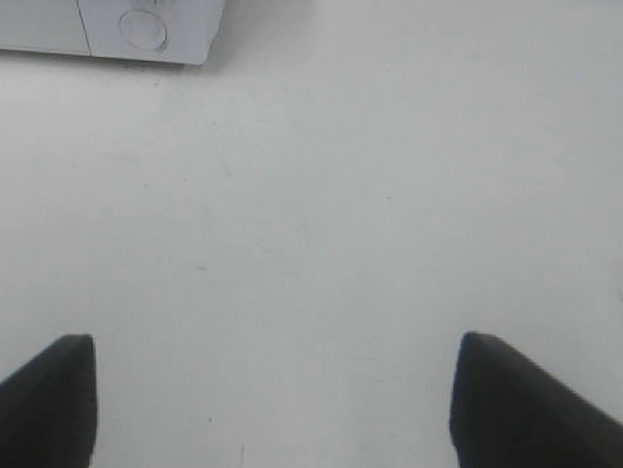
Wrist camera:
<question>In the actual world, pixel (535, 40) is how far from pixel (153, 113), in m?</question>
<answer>0.334</answer>
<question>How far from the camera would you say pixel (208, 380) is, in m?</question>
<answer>0.370</answer>
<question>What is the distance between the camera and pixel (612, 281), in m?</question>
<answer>0.426</answer>
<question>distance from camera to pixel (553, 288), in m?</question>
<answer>0.420</answer>
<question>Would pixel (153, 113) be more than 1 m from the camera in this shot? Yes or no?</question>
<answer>No</answer>
